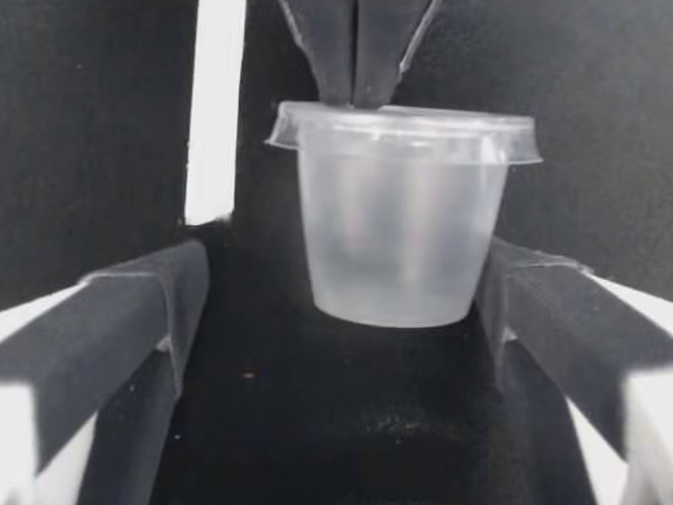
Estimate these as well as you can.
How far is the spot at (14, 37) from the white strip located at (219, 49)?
Straight line: 4 cm.
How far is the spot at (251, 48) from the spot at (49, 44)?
Straight line: 4 cm.
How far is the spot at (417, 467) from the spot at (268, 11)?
Straight line: 9 cm.
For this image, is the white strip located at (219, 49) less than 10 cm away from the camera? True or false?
false
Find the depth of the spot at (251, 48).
Roughly 17 cm.
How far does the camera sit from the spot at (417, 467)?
The spot at (417, 467) sits about 16 cm away.
